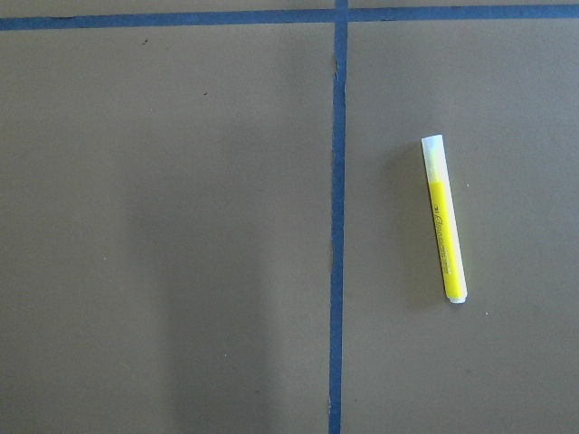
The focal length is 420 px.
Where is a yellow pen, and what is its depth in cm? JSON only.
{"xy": [432, 145], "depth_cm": 32.6}
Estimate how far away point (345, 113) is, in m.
0.335
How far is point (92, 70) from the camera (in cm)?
34.6
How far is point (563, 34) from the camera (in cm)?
32.0
